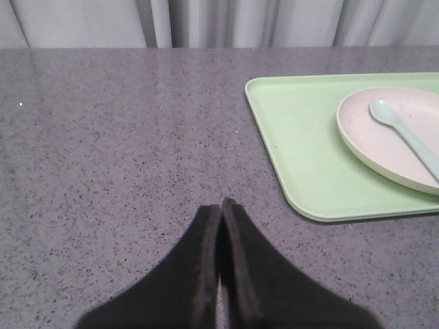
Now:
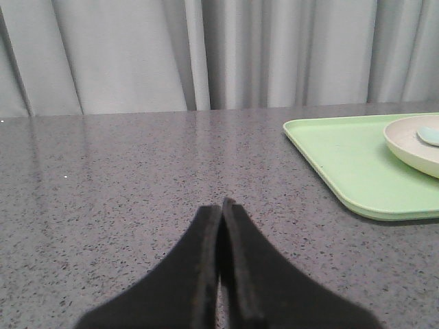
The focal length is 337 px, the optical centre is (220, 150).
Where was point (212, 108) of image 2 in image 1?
[173, 45]
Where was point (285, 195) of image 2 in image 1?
[239, 184]
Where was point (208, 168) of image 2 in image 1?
[168, 143]
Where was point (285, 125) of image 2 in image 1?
[246, 86]
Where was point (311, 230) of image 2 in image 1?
hidden
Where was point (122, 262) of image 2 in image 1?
[88, 269]
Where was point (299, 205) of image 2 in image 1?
[250, 198]
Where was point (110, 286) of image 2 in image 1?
[78, 297]
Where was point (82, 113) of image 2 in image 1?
[28, 46]
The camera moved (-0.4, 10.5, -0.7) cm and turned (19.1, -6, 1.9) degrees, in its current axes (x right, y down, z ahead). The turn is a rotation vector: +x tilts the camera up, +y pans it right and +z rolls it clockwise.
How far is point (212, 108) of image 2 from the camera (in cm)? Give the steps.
Match in image 1: (173, 45)
Lens distortion: small
With the camera's turn undone = (173, 45) rotated by (-19.1, 6, -1.9) degrees = (209, 162)
Shift in y = 162 - 108 = 54 px
Pixels from centre = 162 - 150 = 12 px
Depth = (focal length × move down - pixels from centre × move ahead) / shift = (337 × 10.5 - 12 × (-0.7)) / 54 = (3538.5 - (-8.4)) / 54 = 3546.9 / 54 = 65.7 cm
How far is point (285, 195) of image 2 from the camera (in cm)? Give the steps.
Match in image 1: (239, 184)
Lens distortion: small
With the camera's turn undone = (239, 184) rotated by (-19.1, 6, -1.9) degrees = (282, 306)
Shift in y = 306 - 195 = 111 px
Pixels from centre = 306 - 150 = 156 px
Depth = (focal length × move down - pixels from centre × move ahead) / shift = (337 × 10.5 - 156 × (-0.7)) / 111 = (3538.5 - (-109.2)) / 111 = 3647.7 / 111 = 32.9 cm
